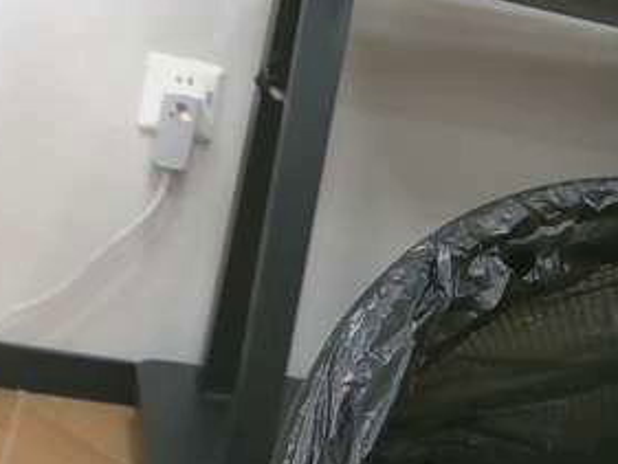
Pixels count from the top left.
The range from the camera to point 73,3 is 96.9 centimetres.
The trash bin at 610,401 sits 25.6 centimetres from the camera.
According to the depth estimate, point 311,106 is 76.1 centimetres from the camera.
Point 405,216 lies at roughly 109.6 centimetres from the camera.
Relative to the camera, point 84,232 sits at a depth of 102.6 centimetres.
